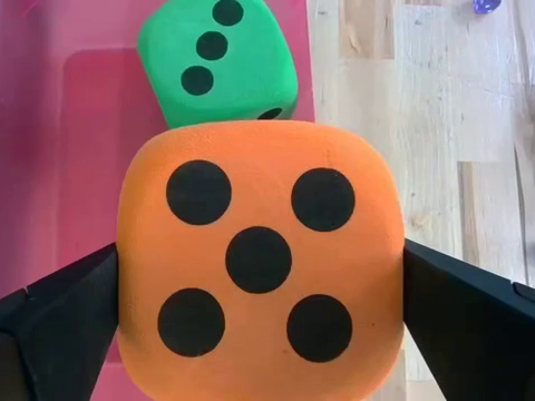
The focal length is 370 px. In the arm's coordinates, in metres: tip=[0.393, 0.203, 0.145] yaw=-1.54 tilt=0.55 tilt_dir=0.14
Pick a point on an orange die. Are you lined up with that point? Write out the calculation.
Orange die: at (259, 258)
Going straight down, the gripper lands at: (266, 260)
Offset right in the picture ≈ -0.002 m
Offset up in the picture ≈ 0.000 m
Picture right, in the arm's axes = (cos(yaw), sin(yaw)) = (cos(-1.54), sin(-1.54)) = (0.031, -1.000)
Picture up, in the arm's axes = (-sin(yaw), cos(yaw)) = (1.000, 0.031)
Move = offset right × picture right + offset up × picture up = -0.002 × (0.031, -1.000) + 0.000 × (1.000, 0.031) = (0.000, 0.002) m
Target = tip + move = (0.393, 0.203) + (0.000, 0.002) = (0.393, 0.205) m
Length of the move = √(0.000² + 0.002²) = 0.002 m
Lined up (within 0.02 m)? 0.002 < 0.02, so yes
